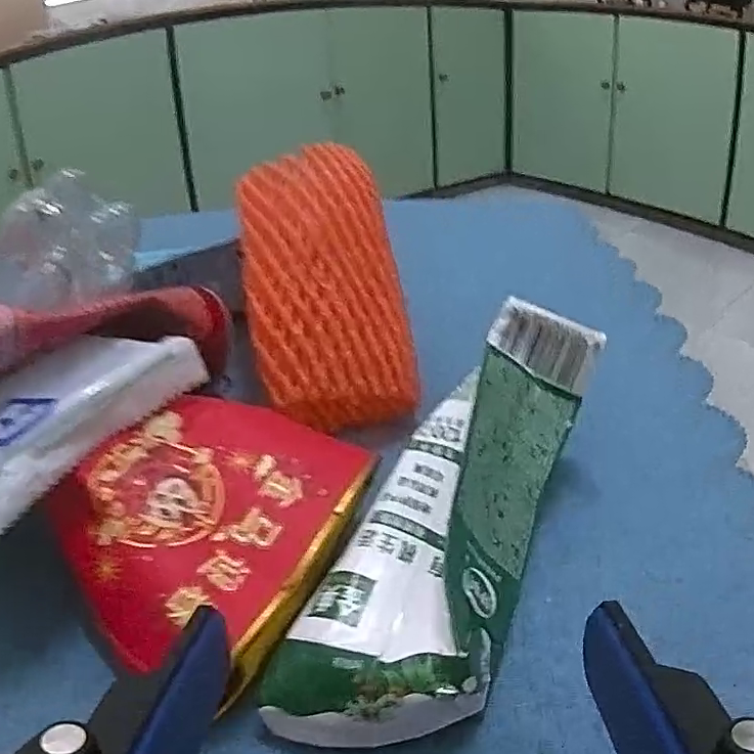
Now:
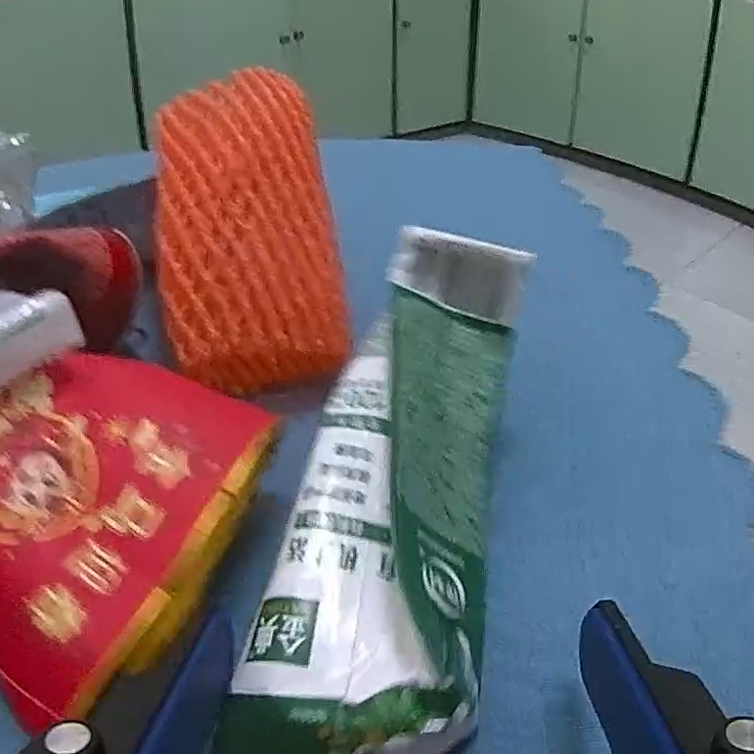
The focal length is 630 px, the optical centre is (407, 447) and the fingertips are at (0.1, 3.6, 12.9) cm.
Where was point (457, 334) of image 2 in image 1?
[533, 394]
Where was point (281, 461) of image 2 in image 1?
[368, 491]
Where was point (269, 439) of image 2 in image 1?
[371, 471]
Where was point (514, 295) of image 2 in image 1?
[584, 367]
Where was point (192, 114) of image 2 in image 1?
[271, 184]
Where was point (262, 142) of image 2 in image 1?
[336, 211]
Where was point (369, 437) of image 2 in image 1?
[444, 463]
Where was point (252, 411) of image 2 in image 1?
[353, 448]
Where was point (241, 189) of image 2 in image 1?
[321, 254]
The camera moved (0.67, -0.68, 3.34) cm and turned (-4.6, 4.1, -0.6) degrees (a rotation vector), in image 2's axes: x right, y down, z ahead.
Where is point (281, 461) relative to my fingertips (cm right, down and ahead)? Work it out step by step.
In image 1: (368, 491)
Lens distortion: small
Corrected for the turn = (368, 491) rotated by (4.6, -4.1, 0.6) degrees = (322, 440)
Disparity in x = 322 - 281 = 41 px
Pixels from centre = 322 - 407 = -85 px
Depth = (focal length * move right - pixels from centre * move ahead) / disparity = (630 * 0.67 - (-85) * 3.34) / 41 = (422.1 - (-283.9)) / 41 = 706 / 41 = 17.2 cm
Right of the camera = (x - centre x) * depth / focal length = (281 - 407) * 17.2 / 630 = -3.4 cm
Down from the camera = (y - centre y) * depth / focal length = (461 - 447) * 17.2 / 630 = 0.4 cm
From the fingertips = (right, down, depth) - fingertips = (-3.4, 0.4, 17.2) - (0.1, 3.6, 12.9) = (-3.5, -3.2, 4.3) cm
Between the fingers? no
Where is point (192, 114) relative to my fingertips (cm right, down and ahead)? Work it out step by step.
In image 1: (271, 184)
Lens distortion: too large to triangulate
Depth ≈ 20.4 cm
Right of the camera ≈ -8.1 cm
Down from the camera ≈ -12.6 cm
From the fingertips = (right, down, depth) - fingertips = (-8.1, -12.6, 20.4) - (0.1, 3.6, 12.9) = (-8.2, -16.2, 7.5) cm
Between the fingers? no
